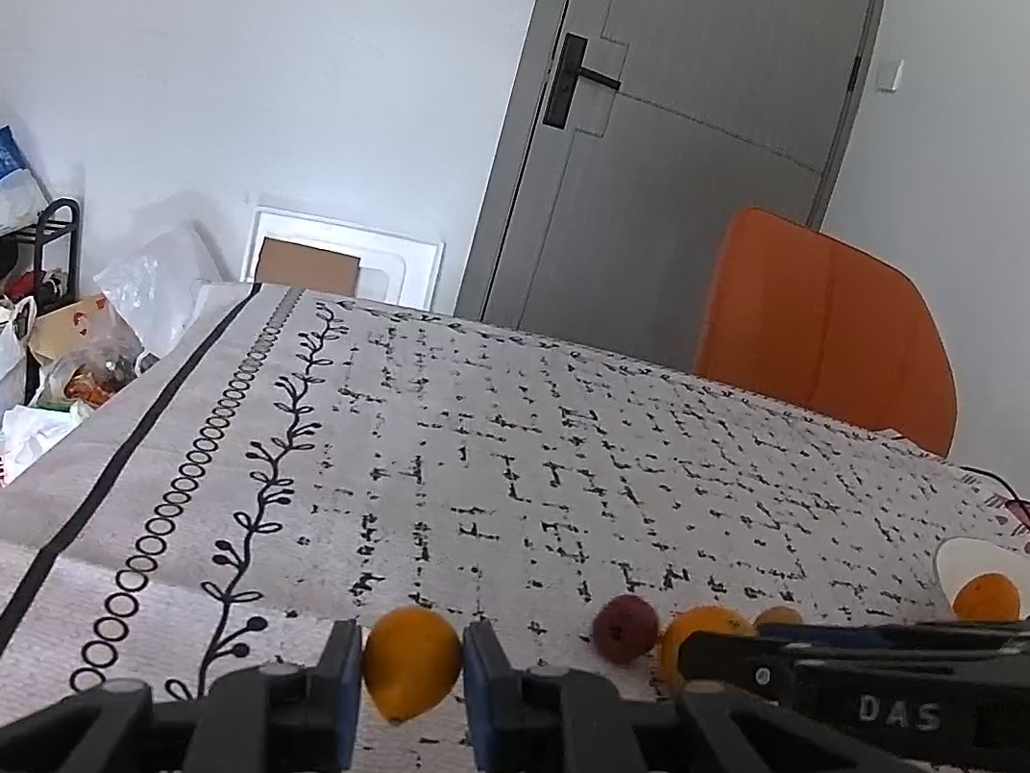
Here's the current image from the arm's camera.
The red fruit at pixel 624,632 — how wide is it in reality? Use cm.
approximately 2.5 centimeters
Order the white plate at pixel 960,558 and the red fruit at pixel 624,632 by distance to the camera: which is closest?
the red fruit
